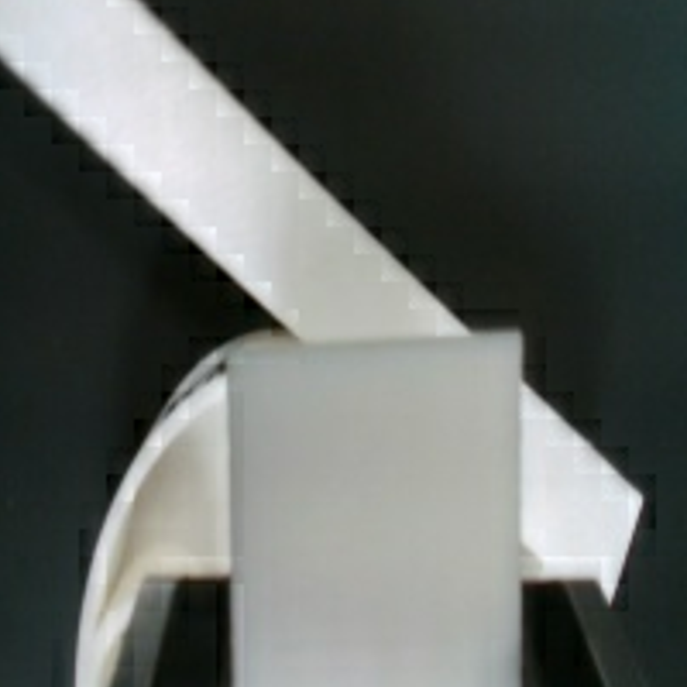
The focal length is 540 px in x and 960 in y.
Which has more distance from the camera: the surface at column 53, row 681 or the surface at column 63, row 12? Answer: surface at column 53, row 681
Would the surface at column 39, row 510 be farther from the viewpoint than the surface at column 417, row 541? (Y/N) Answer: Y
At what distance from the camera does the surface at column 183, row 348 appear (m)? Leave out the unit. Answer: 0.16
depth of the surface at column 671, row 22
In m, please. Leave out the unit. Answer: 0.16
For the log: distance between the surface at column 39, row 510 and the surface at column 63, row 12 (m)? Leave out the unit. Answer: 0.09
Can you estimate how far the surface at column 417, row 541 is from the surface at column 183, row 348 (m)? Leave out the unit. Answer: 0.10
